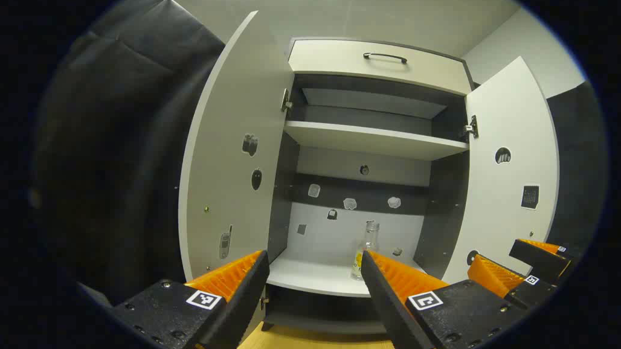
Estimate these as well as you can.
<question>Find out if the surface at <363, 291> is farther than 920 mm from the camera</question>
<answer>Nope.</answer>
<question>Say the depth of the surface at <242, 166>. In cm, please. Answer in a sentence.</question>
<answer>The depth of the surface at <242, 166> is 27.0 cm.</answer>
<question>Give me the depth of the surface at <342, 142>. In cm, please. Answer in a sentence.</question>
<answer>The estimated depth of the surface at <342, 142> from the camera is 54.7 cm.</answer>
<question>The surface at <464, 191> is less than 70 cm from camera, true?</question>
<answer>Yep.</answer>
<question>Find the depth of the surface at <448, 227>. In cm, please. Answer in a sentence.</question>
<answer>The camera sees the surface at <448, 227> at a depth of 41.0 cm.</answer>
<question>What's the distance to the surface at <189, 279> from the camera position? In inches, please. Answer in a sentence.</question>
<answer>Relative to the camera, the surface at <189, 279> sits at a depth of 6.2 in.</answer>
